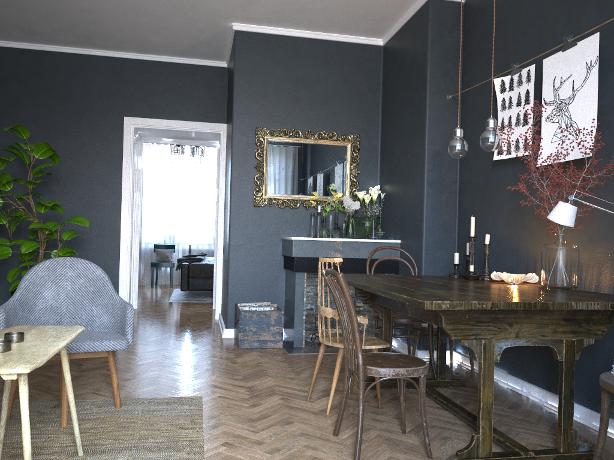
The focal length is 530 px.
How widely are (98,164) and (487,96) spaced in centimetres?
417

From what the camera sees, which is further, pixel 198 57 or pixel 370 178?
pixel 198 57

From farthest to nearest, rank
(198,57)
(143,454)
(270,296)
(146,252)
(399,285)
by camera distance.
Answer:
1. (146,252)
2. (198,57)
3. (270,296)
4. (399,285)
5. (143,454)

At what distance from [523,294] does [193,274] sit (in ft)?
20.1

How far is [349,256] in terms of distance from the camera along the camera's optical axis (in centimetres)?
471

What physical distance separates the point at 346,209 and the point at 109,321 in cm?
280

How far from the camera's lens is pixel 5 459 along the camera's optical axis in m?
2.19

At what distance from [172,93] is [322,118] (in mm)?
1942

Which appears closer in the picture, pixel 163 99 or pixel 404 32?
pixel 404 32

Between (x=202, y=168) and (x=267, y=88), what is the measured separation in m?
5.73

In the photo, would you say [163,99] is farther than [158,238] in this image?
No

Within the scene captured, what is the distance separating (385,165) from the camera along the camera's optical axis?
523 cm

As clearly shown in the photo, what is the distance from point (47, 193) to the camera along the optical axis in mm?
5823

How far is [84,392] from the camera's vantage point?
3173 millimetres

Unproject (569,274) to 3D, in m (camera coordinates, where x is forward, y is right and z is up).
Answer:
(2.68, 1.32, -0.18)

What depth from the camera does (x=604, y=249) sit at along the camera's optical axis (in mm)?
2789

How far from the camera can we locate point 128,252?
19.6 feet

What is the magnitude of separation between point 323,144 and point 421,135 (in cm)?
116

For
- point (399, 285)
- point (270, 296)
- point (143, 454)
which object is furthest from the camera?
point (270, 296)

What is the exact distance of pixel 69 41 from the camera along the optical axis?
5.65 meters

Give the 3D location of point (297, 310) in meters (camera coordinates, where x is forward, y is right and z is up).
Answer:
(4.66, -0.09, -0.63)

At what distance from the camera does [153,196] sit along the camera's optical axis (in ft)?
34.1

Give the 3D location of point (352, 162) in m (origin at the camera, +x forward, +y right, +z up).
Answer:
(5.34, 0.46, 0.76)
